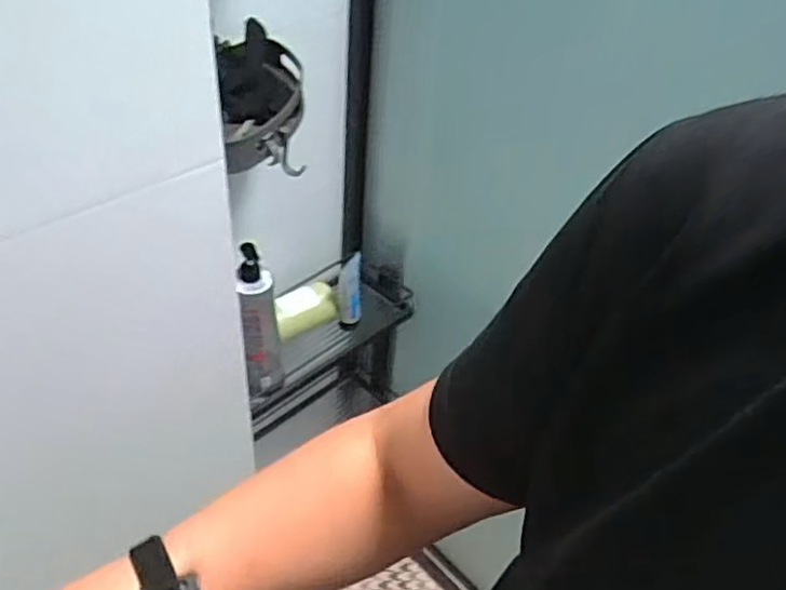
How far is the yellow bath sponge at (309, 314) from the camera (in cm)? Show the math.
Edge pixels: (276, 321), (334, 295)
Physical size ≈ 11.2 cm
Apparent size = √((334 − 276)² + (321 − 295)²) = 64 px
Focal length ≈ 710 px
Distance from the camera = focal length × physical size ÷ apparent size = 710 × 11.2 ÷ 64 = 124.2 cm
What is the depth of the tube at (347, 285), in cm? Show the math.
Edge pixels: (350, 257), (350, 328)
Physical size ≈ 12.3 cm
Apparent size = 328 − 257 = 71 px
Distance from the camera = focal length × physical size ÷ apparent size = 710 × 12.3 ÷ 71 = 123.0 cm
